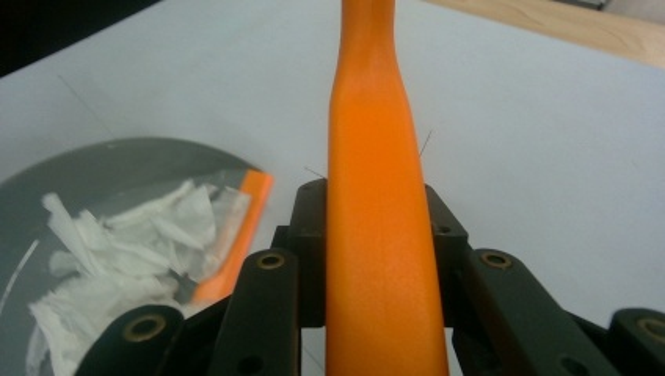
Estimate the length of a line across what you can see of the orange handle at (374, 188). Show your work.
Physical size ≈ 2.3 cm
Endpoints: (328, 188), (422, 188)
Size in pixels = 422 - 328 = 94 px
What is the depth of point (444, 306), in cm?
7.9
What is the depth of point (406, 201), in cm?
8.0
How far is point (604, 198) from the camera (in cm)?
18.9
